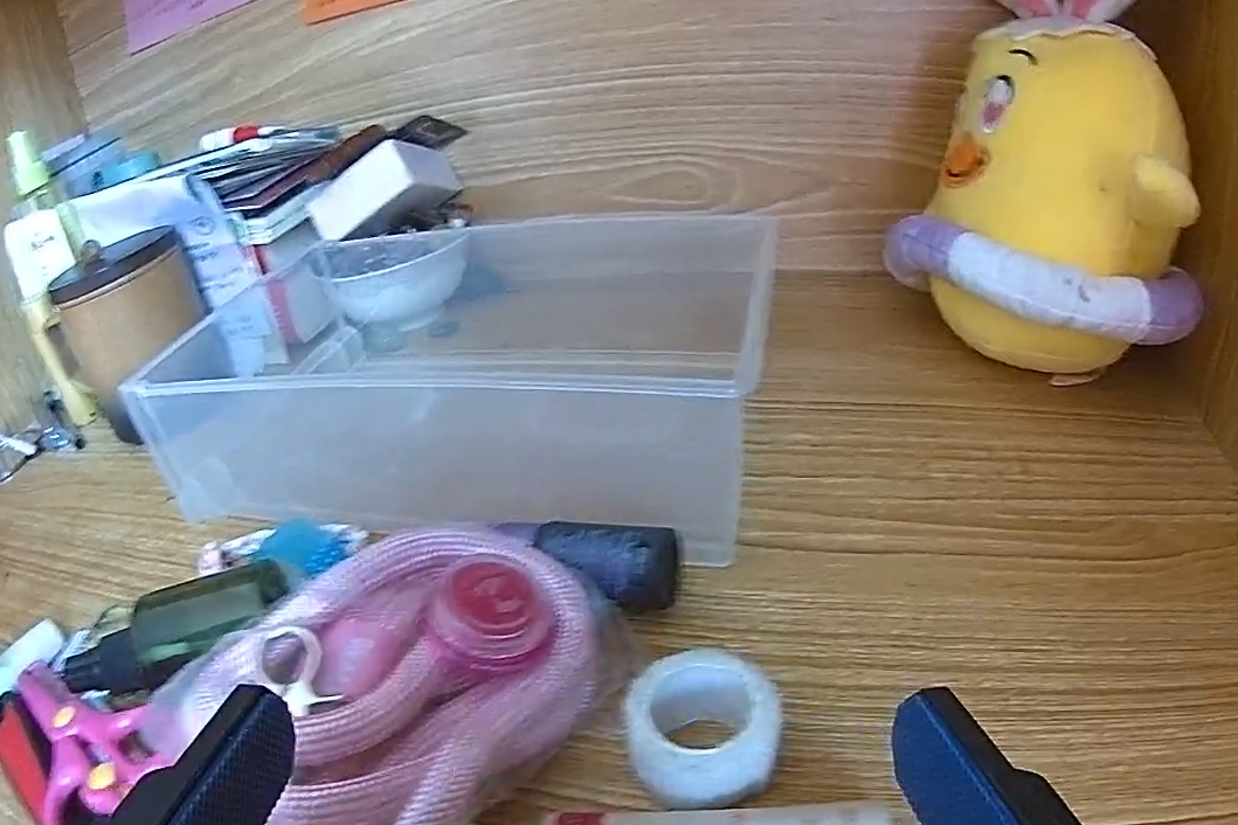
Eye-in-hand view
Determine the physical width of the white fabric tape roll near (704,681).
~3.8 cm
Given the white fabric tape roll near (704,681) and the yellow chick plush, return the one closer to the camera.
the white fabric tape roll
